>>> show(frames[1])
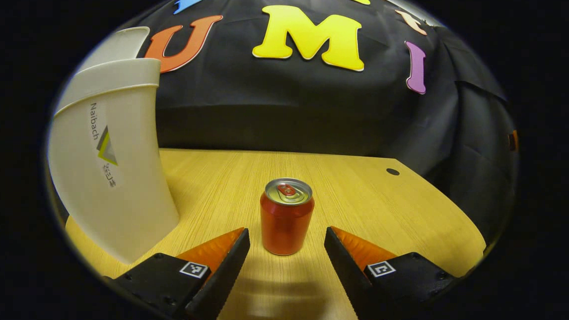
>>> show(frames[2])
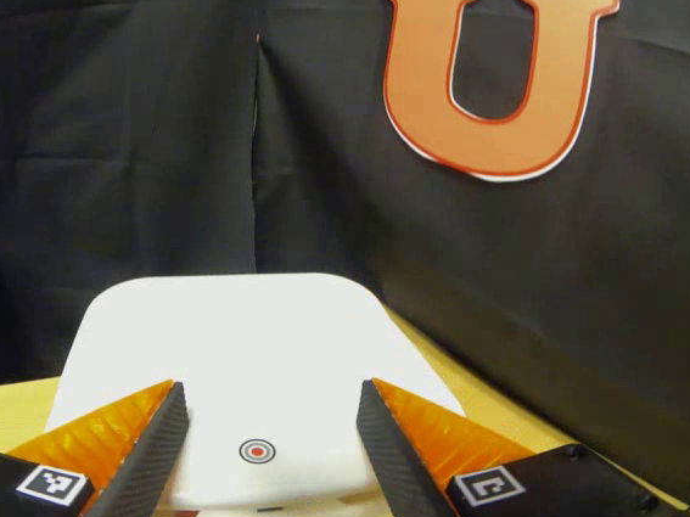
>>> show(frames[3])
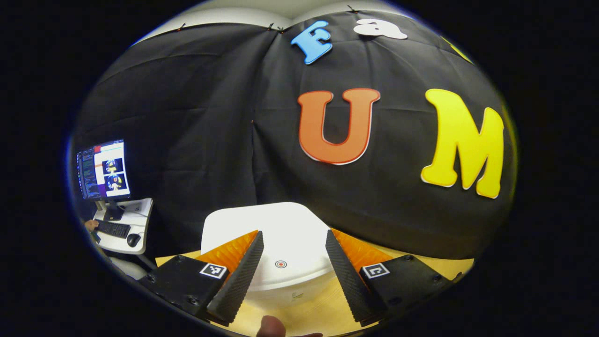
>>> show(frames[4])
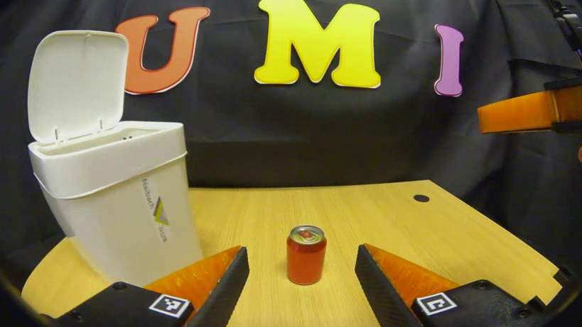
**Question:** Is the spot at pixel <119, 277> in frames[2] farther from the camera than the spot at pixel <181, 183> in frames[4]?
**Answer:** yes

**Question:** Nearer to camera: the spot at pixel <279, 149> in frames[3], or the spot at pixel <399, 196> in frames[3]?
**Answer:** the spot at pixel <399, 196> in frames[3]

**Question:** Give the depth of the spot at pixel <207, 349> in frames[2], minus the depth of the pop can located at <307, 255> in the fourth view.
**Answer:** -114mm

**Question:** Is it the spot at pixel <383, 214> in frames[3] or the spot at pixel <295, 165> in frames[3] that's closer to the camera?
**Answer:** the spot at pixel <383, 214> in frames[3]

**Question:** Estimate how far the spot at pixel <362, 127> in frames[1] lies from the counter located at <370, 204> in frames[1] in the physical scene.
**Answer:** 327mm

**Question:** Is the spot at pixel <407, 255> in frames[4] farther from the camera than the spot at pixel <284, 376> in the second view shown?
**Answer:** yes

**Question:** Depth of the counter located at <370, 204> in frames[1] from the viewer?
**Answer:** 301mm

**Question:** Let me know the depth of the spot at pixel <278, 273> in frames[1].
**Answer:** 157mm

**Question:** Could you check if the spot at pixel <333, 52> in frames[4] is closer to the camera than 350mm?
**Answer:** no

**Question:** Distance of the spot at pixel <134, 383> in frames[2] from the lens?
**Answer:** 163mm

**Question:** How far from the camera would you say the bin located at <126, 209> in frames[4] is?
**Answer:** 198mm

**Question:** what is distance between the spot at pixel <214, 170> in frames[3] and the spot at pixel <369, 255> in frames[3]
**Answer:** 783mm

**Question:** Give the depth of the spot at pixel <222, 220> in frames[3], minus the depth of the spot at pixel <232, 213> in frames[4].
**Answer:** -338mm

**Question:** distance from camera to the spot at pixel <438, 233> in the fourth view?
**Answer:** 432mm

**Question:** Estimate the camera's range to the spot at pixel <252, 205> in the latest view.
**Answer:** 613mm

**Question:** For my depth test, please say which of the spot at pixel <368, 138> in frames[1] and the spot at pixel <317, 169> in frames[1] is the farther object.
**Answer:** the spot at pixel <368, 138> in frames[1]

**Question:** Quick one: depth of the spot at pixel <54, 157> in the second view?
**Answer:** 601mm

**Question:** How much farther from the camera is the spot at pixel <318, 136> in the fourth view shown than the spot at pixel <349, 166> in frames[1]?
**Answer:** 146mm

